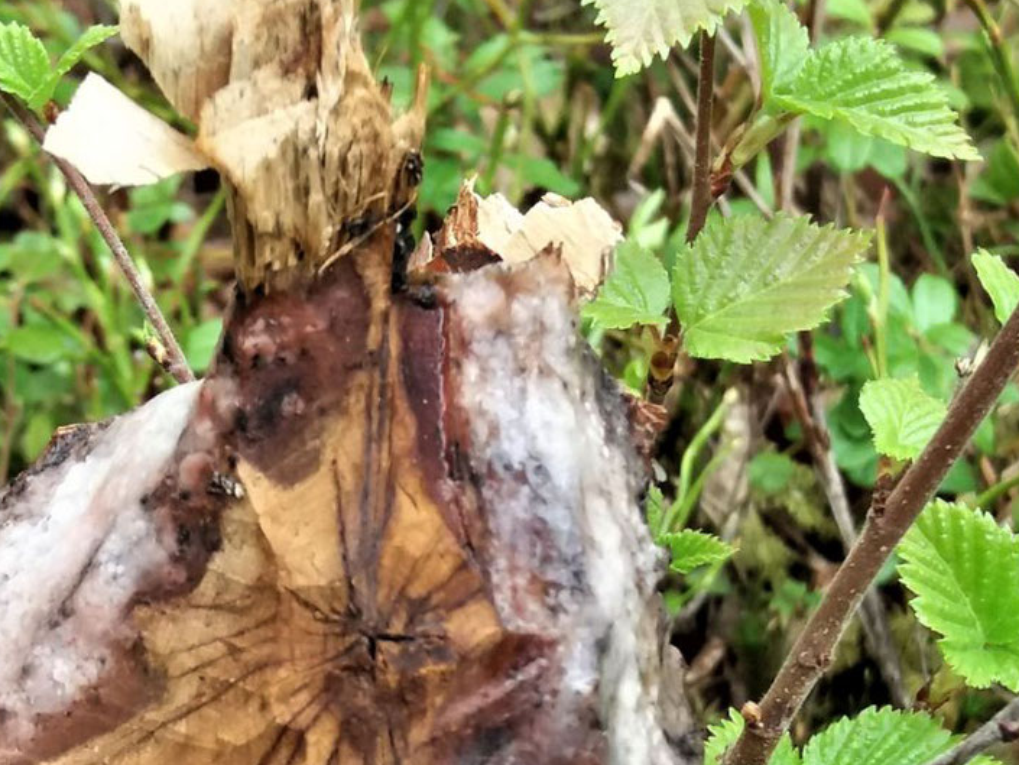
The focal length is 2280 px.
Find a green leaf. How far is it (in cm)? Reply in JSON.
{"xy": [875, 96], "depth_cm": 40.7}
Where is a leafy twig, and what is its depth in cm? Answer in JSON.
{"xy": [706, 94], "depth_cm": 41.8}
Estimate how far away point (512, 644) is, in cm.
35.4
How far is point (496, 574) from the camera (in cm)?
35.5
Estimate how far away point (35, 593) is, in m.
0.381
